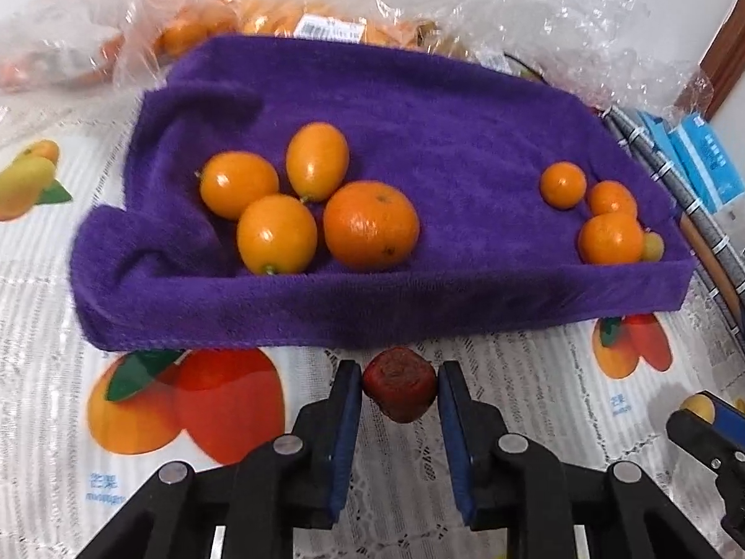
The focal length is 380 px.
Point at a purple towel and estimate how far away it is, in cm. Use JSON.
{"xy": [467, 137], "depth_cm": 26.3}
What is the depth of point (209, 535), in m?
0.06
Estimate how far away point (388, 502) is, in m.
0.12
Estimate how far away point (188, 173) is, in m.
0.14
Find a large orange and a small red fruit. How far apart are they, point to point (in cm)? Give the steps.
Large orange: pixel (371, 224), depth ≈ 15.3 cm
Small red fruit: pixel (398, 378), depth ≈ 11.2 cm
Offset in the image plane ≈ 5.3 cm
Depth offset = 15.3 - 11.2 = 4.1 cm
Straight-line distance = sqrt(offset in the image plane^2 + depth offset^2) = sqrt(5.3^2 + 4.1^2) = 6.7 cm
